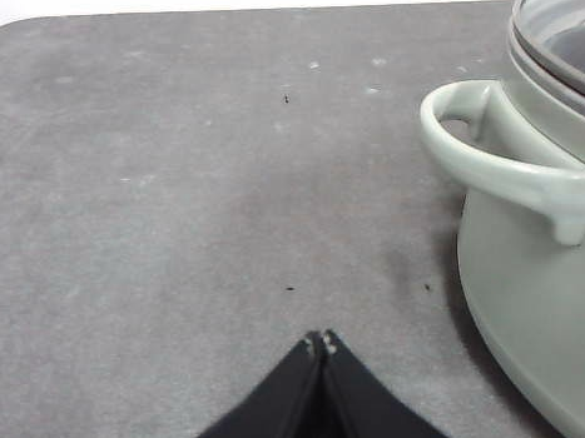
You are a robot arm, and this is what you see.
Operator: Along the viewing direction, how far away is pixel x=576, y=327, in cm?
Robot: 18.3 centimetres
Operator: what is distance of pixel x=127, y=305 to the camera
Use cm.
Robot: 29.6 centimetres
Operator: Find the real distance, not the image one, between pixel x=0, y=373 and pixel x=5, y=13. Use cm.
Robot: 60.7 centimetres
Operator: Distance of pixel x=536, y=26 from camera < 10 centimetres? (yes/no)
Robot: no
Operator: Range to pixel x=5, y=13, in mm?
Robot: 729 millimetres
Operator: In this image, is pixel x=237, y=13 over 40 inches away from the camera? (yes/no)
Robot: no
